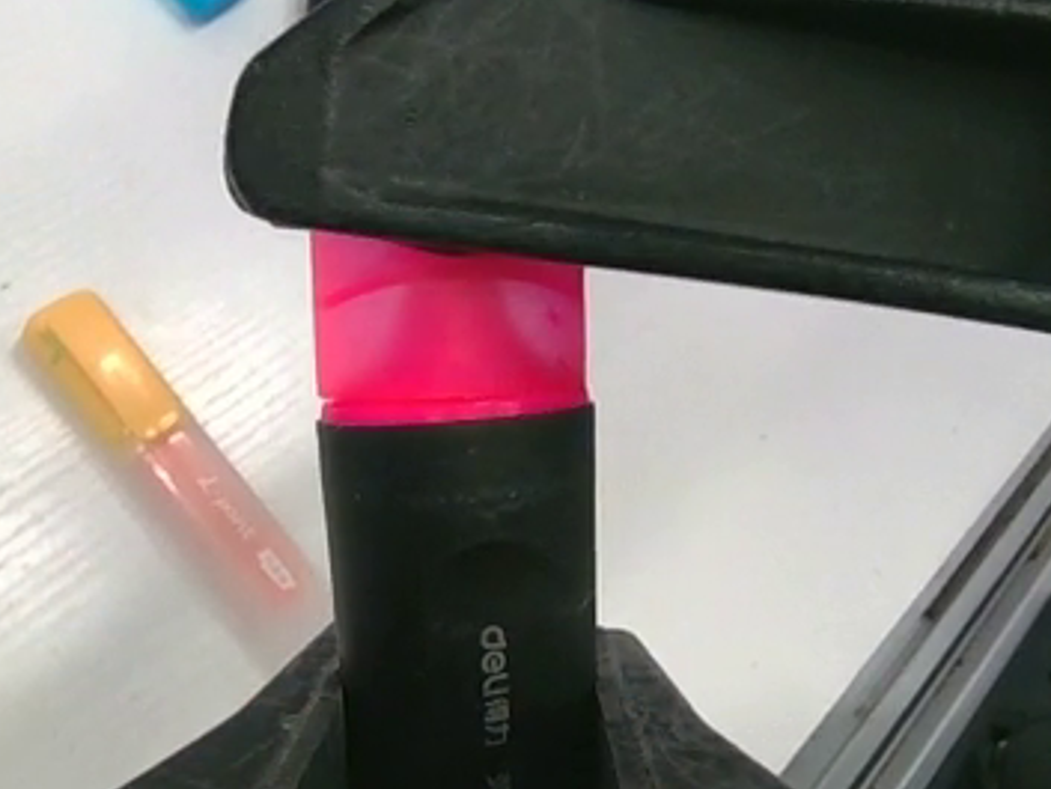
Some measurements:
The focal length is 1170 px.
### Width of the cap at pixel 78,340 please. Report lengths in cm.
A grasp on the cap at pixel 78,340 requires a jaw opening of about 2.2 centimetres.

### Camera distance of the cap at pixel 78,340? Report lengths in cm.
In this image, the depth of the cap at pixel 78,340 is roughly 29.9 centimetres.

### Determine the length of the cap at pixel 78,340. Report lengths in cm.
From one end to the other, the cap at pixel 78,340 is roughly 4.3 centimetres.

